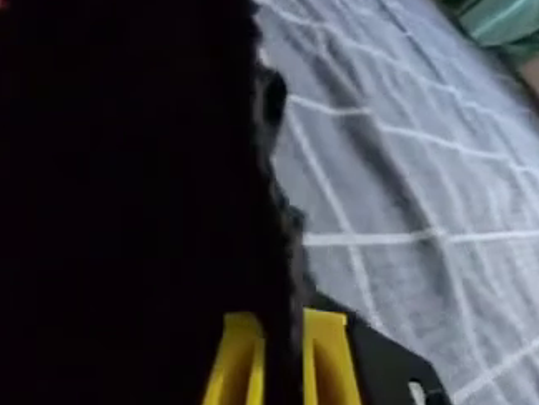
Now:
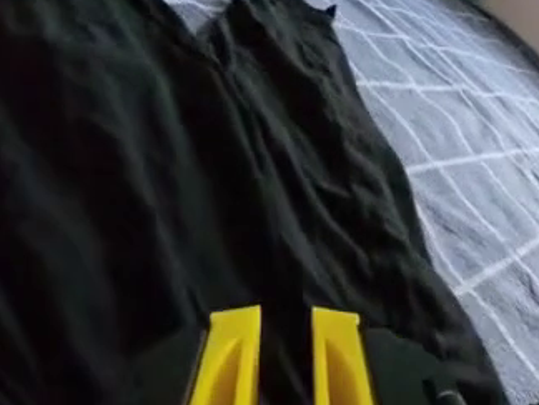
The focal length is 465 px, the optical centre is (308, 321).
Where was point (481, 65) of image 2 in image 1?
[515, 135]
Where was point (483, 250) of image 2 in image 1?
[504, 338]
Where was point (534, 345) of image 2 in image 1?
out of view
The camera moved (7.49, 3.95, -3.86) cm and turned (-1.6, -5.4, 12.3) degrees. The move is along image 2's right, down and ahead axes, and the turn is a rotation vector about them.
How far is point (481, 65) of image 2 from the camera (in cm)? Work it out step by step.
Same point in image 1: (515, 135)
Lens distortion: too large to triangulate
Depth by eye ≈ 115.5 cm
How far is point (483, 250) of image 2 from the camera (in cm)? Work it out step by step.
Same point in image 1: (504, 338)
Lens distortion: too large to triangulate
Depth by eye ≈ 59.5 cm
